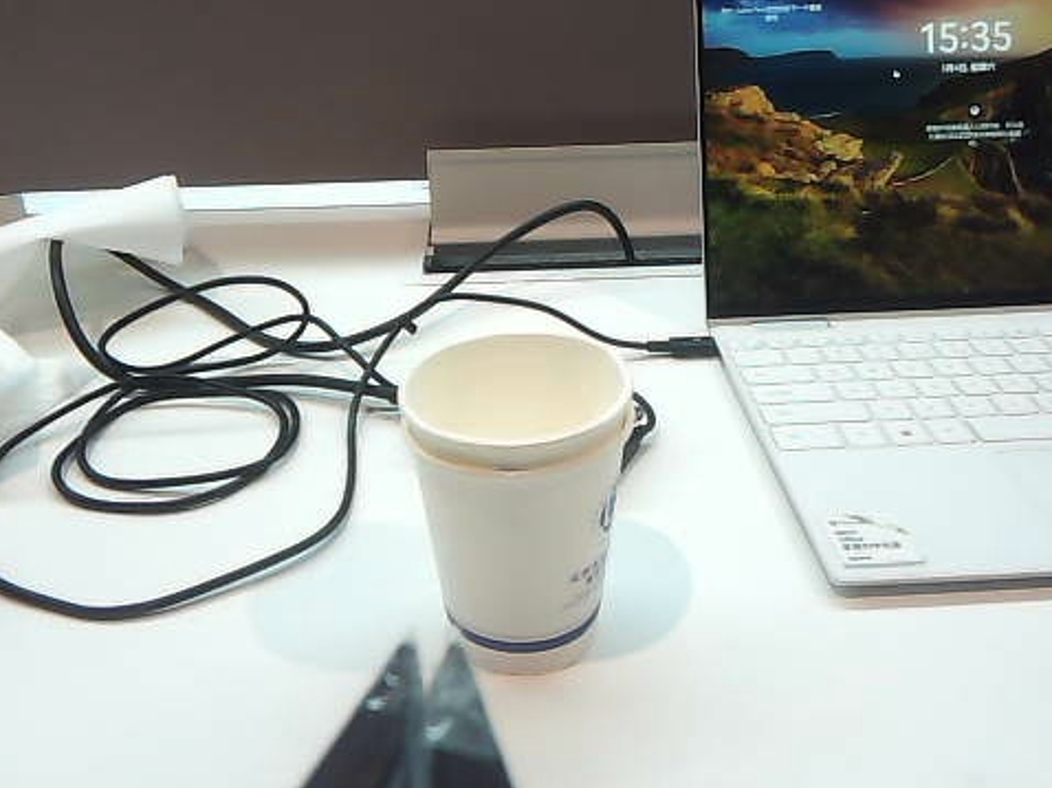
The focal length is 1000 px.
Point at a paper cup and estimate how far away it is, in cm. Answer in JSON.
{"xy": [516, 489], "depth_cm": 28.7}
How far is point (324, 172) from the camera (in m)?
0.738
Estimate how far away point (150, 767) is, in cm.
29.8
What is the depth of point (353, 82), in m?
0.710
